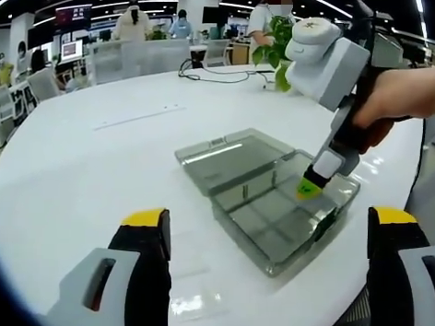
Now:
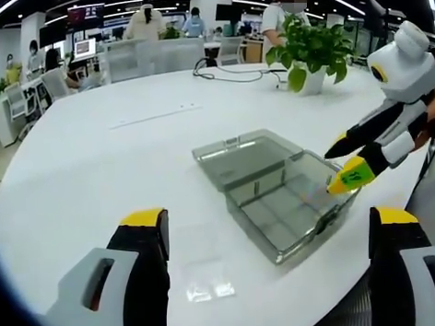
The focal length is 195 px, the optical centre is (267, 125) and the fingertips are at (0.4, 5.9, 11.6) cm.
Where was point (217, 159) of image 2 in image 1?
[201, 161]
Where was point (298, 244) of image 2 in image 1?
[293, 253]
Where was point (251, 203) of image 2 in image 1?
[239, 209]
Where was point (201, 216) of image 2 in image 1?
[185, 223]
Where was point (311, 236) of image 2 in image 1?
[309, 243]
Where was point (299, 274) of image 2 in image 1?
[296, 286]
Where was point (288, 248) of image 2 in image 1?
[283, 258]
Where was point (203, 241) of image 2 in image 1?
[188, 251]
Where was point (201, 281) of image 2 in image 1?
[189, 295]
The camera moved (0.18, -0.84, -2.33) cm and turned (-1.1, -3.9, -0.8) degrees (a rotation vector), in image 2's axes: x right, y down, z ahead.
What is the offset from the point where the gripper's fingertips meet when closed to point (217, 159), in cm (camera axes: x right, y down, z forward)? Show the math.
Match in image 1: (201, 161)
Lens distortion: small
Without the rotation = (201, 161) rotated by (1.1, 3.9, 0.8) degrees = (215, 156)
Shift in y = 156 - 159 = -3 px, too small to triangulate
Estimated depth ~ 31.4 cm
Right of the camera ~ -8.4 cm
Down from the camera ~ 5.8 cm
From the fingertips = (right, down, depth) - fingertips = (-8.4, 5.8, 31.4) - (0.4, 5.9, 11.6) = (-8.8, -0.1, 19.8) cm
Between the fingers? no
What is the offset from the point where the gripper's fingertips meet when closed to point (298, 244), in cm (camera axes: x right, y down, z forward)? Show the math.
Match in image 1: (293, 253)
Lens distortion: too large to triangulate
Estimated depth ~ 17.3 cm
Right of the camera ~ 3.2 cm
Down from the camera ~ 12.4 cm
From the fingertips = (right, down, depth) - fingertips = (3.2, 12.4, 17.3) - (0.4, 5.9, 11.6) = (2.8, 6.5, 5.7) cm
Between the fingers? no
